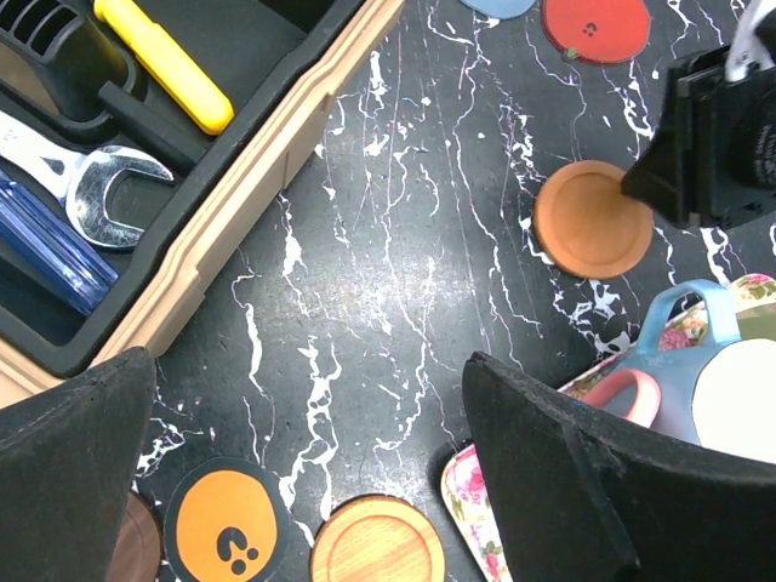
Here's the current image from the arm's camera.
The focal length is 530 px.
Operator: Would panning the wrist camera slightly left bring the blue screwdriver at pixel [80, 275] nearer the image centre? Return JSON.
Robot: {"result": "yes"}
Operator: If the two vertical halves of the frame changed places, would the red coaster at pixel [598, 29] be found to the left of the centre line? Return JSON.
Robot: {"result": "yes"}
